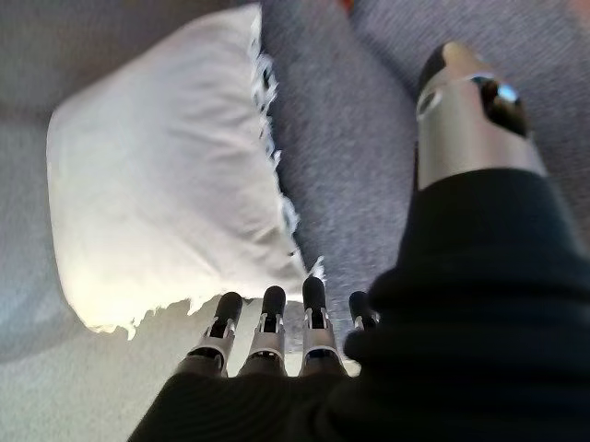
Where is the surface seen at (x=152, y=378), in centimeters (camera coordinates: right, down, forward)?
(-22.8, 25.0, 46.3)

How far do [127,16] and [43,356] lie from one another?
67.7 centimetres

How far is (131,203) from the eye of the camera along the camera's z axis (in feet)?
0.977

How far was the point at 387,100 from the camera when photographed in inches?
20.33

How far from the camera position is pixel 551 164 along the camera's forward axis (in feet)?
2.064

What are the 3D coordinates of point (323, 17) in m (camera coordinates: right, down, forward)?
(0.045, -0.313, 0.428)

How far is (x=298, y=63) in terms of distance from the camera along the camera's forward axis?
376 mm

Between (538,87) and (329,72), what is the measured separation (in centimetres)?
55.9

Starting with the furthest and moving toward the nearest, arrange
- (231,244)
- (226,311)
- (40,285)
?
(40,285) → (231,244) → (226,311)

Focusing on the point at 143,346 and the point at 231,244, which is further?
the point at 143,346

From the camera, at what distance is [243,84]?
33.8 cm

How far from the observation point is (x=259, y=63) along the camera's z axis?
1.240ft

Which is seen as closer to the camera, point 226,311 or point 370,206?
point 226,311

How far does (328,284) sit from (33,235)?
1.389ft

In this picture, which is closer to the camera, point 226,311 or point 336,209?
point 226,311

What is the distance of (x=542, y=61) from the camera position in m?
0.606

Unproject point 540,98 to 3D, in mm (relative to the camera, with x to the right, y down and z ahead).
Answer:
(557, -285, 636)

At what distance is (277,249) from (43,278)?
1.173 ft

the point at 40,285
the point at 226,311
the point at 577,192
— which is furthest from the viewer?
the point at 577,192

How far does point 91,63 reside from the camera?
532 millimetres

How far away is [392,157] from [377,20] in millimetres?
273

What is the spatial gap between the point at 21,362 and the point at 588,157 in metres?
1.064

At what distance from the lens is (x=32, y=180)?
1.379ft
